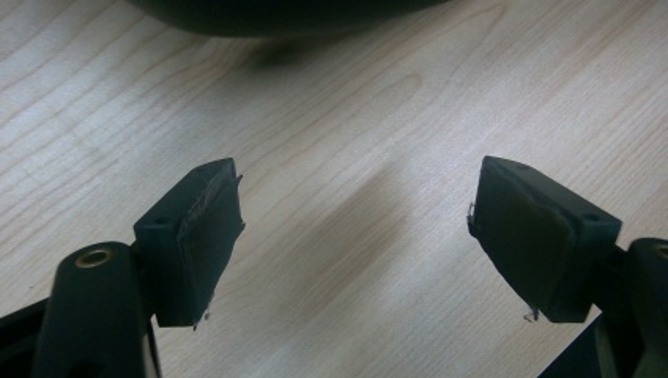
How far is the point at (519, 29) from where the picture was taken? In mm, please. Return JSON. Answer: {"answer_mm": 142}
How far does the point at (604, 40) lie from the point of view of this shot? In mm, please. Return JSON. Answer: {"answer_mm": 146}
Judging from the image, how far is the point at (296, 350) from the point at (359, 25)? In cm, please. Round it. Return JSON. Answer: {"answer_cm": 13}
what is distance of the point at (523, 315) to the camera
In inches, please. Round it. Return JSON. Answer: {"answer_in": 6}
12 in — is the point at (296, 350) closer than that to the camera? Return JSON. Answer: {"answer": true}
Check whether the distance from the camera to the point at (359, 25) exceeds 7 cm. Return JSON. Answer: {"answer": true}
